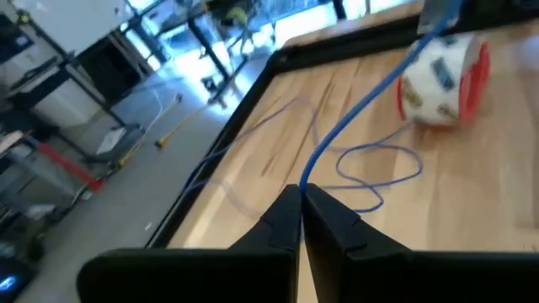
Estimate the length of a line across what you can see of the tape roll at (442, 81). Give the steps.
True size ≈ 8.2 cm
Edges: (441, 124), (445, 36)
Size in the image = √((445 - 441)² + (124 - 36)²) = 88 px
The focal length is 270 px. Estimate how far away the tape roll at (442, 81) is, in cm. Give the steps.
Depth = focal length × true size / size in the image = 270 × 8.2 / 88 = 25.2 cm
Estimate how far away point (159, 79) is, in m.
4.19
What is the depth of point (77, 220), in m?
2.30
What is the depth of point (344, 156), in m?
0.34
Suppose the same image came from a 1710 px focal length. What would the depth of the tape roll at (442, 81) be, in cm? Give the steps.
Depth = focal length × true size / size in the image = 1710 × 8.2 / 88 = 159.3 cm
